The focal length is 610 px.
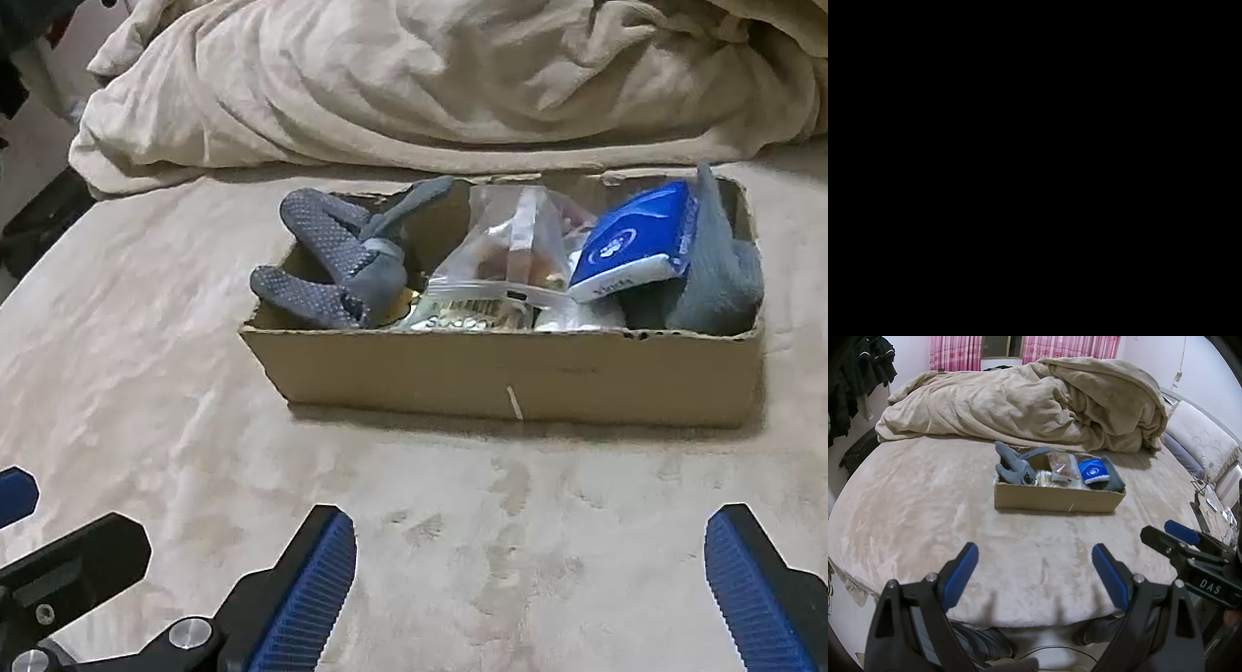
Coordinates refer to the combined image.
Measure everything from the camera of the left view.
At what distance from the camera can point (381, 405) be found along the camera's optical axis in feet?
1.052

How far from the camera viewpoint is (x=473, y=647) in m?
0.227

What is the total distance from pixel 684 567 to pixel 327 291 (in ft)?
0.752

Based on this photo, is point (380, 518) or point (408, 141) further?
point (408, 141)

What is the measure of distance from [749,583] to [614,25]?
0.414 metres

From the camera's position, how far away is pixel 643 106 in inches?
16.00

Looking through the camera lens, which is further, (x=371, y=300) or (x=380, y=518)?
(x=371, y=300)

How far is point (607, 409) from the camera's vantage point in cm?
26.6

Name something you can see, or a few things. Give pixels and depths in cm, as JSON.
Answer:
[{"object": "folded grey cloth", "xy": [720, 274], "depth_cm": 21.8}, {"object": "shallow brown cardboard box", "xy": [504, 361], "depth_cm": 26.0}, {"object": "grey knitted dotted glove", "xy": [342, 257], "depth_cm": 34.0}]

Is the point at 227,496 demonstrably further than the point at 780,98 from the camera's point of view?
No

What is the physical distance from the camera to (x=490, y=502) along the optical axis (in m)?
0.269

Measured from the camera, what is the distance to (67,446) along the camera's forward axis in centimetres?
40.8

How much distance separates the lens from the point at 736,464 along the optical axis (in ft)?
0.773

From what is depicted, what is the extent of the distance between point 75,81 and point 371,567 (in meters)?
1.818

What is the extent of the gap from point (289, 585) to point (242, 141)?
0.588 m

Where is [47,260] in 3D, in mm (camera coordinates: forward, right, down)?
(727, -515, -104)

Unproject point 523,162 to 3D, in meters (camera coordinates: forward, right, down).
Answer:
(0.461, 0.084, -0.139)

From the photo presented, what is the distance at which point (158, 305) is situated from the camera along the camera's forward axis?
0.507m
